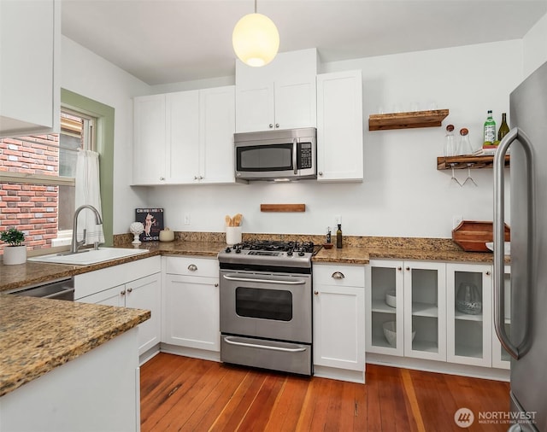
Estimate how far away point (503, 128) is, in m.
2.451
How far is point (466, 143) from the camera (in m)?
2.535
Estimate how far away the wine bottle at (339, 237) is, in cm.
271.9
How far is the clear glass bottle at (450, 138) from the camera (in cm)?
254.7
